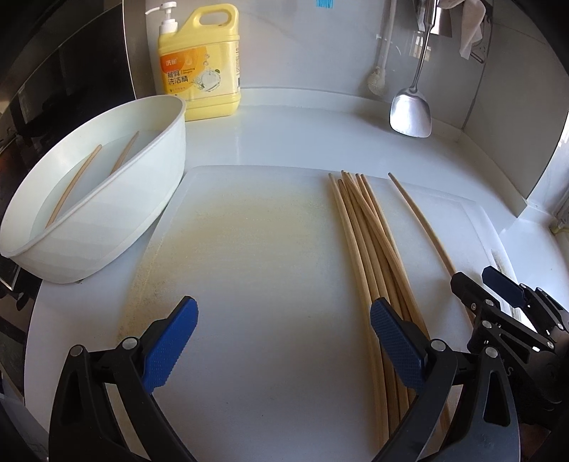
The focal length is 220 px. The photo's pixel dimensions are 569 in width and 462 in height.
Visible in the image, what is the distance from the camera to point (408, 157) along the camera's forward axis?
283mm

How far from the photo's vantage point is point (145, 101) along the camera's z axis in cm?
22.7

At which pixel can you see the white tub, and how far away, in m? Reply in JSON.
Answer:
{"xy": [149, 185], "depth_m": 0.145}

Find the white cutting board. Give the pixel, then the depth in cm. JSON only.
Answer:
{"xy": [249, 249], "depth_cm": 15.7}

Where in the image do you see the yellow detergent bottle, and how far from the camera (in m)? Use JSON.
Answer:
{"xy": [199, 64], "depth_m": 0.245}

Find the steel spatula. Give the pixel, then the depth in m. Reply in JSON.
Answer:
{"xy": [410, 114], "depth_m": 0.304}

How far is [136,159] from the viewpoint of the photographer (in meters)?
0.12

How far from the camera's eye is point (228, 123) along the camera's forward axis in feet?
1.04

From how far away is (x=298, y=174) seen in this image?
0.21 meters

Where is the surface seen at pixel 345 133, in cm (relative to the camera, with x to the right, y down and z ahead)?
(9.6, -16.5, 30.8)

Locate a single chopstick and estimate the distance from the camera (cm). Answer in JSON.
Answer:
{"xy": [423, 220], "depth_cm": 18.5}

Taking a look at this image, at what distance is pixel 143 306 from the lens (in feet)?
0.41

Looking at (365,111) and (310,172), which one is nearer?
(310,172)

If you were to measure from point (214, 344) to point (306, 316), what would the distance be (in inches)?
2.31

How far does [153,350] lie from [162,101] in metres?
0.30

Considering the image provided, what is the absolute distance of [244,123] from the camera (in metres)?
0.32

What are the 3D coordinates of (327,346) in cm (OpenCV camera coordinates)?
(2.6, 6.5, 11.7)

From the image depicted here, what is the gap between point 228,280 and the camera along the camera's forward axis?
14.1 cm

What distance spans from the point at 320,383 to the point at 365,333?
0.137ft

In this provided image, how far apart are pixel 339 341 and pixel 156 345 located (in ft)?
0.33

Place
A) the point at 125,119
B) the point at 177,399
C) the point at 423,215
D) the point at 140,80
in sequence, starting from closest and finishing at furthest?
the point at 177,399
the point at 423,215
the point at 125,119
the point at 140,80

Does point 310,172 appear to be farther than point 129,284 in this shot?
Yes
